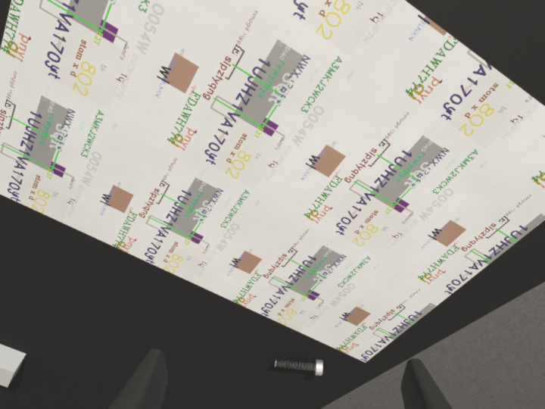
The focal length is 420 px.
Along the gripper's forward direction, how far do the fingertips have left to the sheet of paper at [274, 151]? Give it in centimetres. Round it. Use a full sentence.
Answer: In the gripper's forward direction, the gap from the tips to the sheet of paper at [274, 151] measures 12 cm.
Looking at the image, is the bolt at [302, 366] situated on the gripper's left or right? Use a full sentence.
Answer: The lateral correction needed for the bolt at [302, 366] is to the right.
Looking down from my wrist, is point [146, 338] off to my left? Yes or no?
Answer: Yes
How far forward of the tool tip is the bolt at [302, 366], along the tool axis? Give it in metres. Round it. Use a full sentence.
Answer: Moving straight along its axis, the tool tip reaches the level of the bolt at [302, 366] after 0.11 m.
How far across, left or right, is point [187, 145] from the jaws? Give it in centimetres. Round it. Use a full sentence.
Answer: The arm's lateral step to align the jaws with point [187, 145] is 6 cm to the left.
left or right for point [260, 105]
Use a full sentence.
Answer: Horizontally, point [260, 105] is offset from the gripper to the left.
